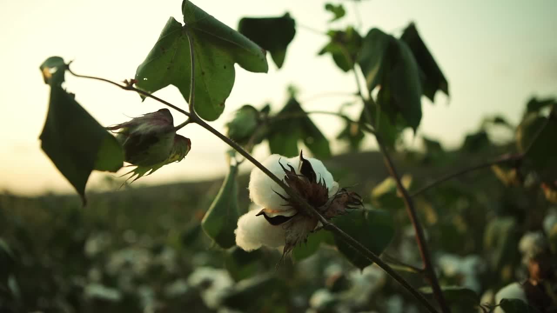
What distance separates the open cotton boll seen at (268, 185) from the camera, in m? 0.444
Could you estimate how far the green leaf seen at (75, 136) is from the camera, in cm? 39.0
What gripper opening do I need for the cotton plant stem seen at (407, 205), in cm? 0.7
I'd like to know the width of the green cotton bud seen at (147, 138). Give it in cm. 3.8
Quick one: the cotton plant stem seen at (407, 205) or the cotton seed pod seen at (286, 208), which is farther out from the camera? cotton plant stem
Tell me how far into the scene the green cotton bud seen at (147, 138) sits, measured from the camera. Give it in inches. 16.7
